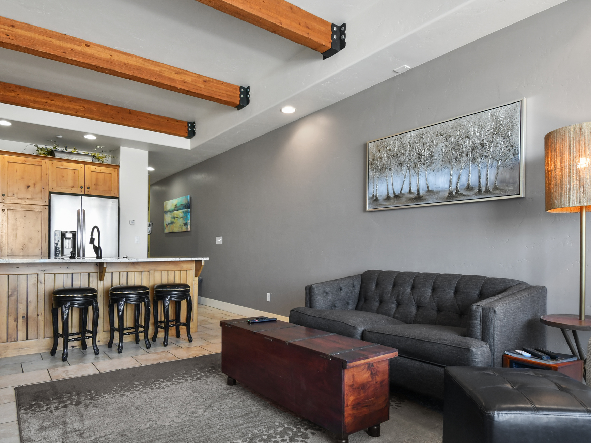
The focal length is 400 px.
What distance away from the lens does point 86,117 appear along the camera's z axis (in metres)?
5.47

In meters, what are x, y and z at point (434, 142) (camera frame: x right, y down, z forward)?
(1.22, -0.70, 3.55)

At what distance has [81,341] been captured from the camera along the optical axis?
150 inches

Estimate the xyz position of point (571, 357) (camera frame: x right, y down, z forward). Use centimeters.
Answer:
(153, 76, 227)

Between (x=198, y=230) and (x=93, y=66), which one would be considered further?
(x=198, y=230)

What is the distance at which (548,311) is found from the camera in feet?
9.32

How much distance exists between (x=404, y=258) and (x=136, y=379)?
2.55 meters

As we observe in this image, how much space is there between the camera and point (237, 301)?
20.6 feet

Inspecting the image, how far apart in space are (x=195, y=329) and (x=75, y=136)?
3.53 metres

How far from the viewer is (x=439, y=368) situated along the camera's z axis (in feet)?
7.79

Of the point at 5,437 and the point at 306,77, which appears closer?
the point at 5,437

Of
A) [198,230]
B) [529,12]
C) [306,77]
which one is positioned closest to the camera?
[529,12]

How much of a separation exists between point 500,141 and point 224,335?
258 centimetres

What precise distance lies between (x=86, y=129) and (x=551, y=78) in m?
5.52

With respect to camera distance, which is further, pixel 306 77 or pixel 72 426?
pixel 306 77

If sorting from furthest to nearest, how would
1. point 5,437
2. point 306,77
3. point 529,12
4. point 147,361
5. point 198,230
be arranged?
point 198,230 → point 306,77 → point 147,361 → point 529,12 → point 5,437

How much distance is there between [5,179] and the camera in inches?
215

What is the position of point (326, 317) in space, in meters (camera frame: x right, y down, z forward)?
(0.25, 0.77, 3.18)

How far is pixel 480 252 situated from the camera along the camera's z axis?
323 cm

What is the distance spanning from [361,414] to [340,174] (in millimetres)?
2929

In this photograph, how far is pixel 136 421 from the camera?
7.39 feet

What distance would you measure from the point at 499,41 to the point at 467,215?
1383 mm

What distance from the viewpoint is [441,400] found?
2.62 m
